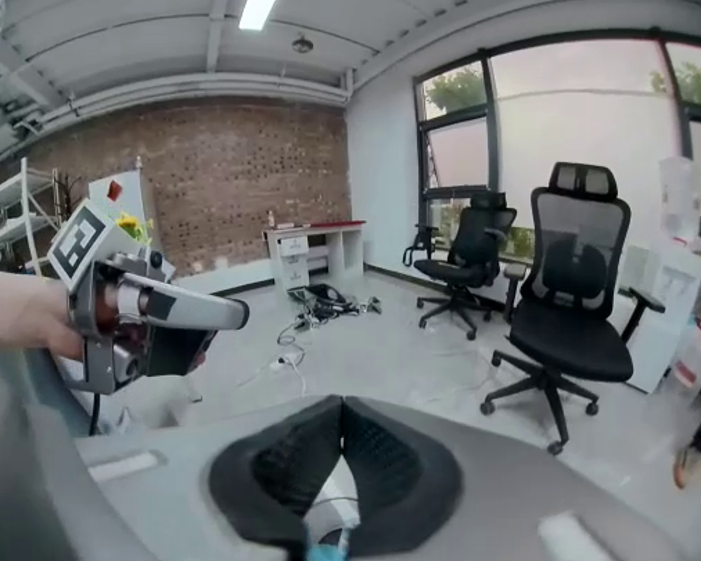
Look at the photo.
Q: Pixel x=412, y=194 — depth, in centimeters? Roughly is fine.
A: 246 cm
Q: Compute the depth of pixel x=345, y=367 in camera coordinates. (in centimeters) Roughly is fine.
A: 118 cm
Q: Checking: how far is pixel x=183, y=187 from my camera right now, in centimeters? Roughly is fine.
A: 198 cm
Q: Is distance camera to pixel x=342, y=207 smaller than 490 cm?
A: yes
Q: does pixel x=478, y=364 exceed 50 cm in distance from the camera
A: yes
